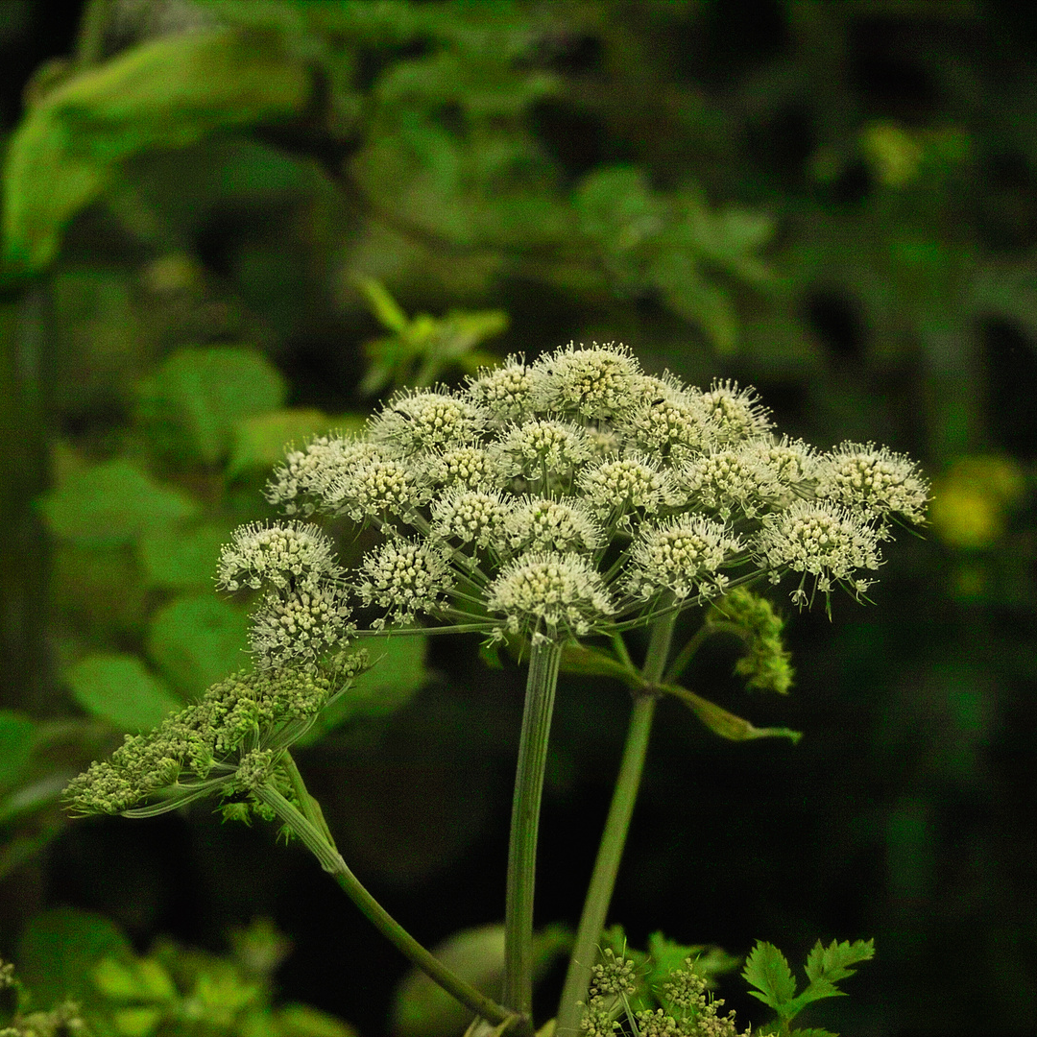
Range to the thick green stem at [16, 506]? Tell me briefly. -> 43.1 cm from the camera.
